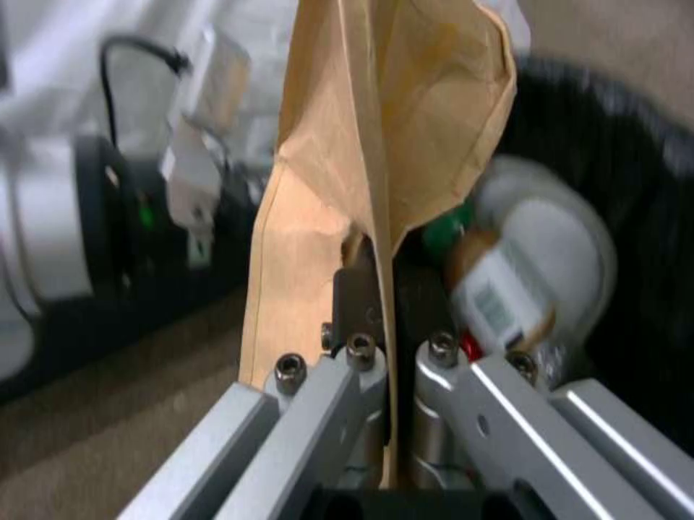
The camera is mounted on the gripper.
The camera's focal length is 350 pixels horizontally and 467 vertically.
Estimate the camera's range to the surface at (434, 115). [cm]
14.5 centimetres
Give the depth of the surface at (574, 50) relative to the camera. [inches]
35.9 inches
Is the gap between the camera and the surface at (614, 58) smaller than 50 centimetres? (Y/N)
N
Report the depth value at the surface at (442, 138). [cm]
14.6 centimetres
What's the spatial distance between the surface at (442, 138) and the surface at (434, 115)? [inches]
0.3 inches
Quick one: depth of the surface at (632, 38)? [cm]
89.2 centimetres
